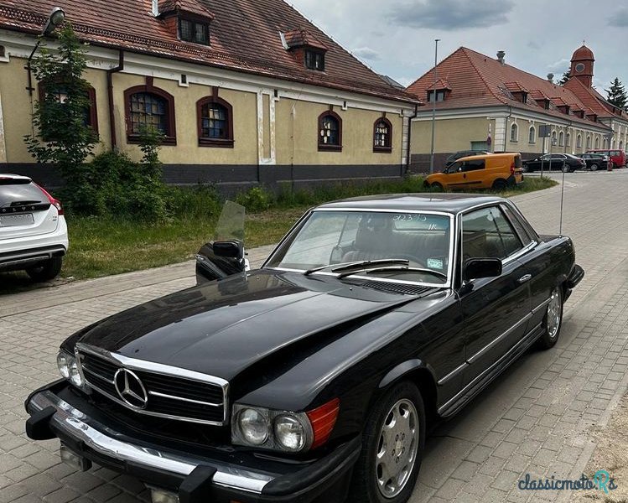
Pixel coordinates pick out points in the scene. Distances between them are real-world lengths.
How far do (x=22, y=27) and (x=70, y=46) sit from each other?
1.38m

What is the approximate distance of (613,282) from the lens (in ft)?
27.6

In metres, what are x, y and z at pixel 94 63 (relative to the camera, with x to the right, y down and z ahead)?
(-6.01, -5.15, 15.55)

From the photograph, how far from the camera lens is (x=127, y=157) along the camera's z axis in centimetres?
1605

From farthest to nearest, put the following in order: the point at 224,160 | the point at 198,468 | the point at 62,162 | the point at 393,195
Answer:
the point at 224,160, the point at 62,162, the point at 393,195, the point at 198,468

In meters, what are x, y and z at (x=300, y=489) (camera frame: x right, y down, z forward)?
(-0.05, 0.91, 2.17)

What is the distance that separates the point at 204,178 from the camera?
1878 centimetres

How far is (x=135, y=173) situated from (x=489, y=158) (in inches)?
689

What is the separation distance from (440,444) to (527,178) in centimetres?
3070

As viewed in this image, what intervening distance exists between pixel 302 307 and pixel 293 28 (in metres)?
24.5

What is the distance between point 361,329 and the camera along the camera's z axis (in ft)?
9.53

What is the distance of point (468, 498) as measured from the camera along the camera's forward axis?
3033 millimetres

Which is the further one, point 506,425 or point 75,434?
point 506,425

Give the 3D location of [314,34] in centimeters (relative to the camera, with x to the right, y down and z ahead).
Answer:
(0, -997, 2611)

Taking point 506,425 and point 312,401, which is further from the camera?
point 506,425

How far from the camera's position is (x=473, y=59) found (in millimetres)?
47781

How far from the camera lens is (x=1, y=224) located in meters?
7.45

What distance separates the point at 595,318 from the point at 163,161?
45.4 feet

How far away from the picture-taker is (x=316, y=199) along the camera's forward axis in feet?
69.1

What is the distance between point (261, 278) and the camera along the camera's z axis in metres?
3.95

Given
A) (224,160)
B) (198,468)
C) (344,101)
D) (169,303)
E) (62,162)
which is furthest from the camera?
(344,101)

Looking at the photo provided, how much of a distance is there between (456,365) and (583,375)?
2071 mm

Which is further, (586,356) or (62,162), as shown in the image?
(62,162)
